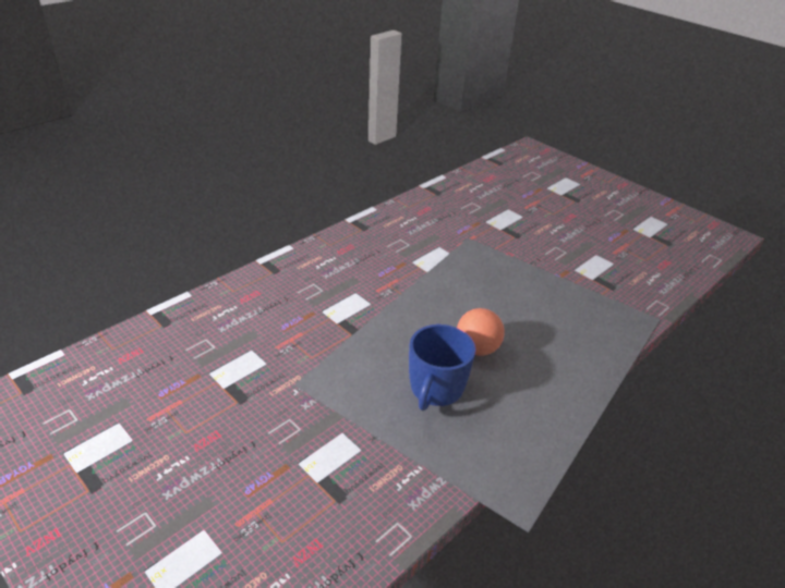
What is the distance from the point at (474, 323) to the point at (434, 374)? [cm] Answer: 11.9 cm
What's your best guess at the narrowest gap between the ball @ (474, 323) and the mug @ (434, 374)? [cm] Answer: 2.4 cm
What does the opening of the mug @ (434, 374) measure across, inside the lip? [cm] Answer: 7.6 cm
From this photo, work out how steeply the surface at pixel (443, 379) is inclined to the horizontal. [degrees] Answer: 88°
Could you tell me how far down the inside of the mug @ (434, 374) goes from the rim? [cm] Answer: 6.7 cm
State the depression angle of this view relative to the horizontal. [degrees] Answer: 39°
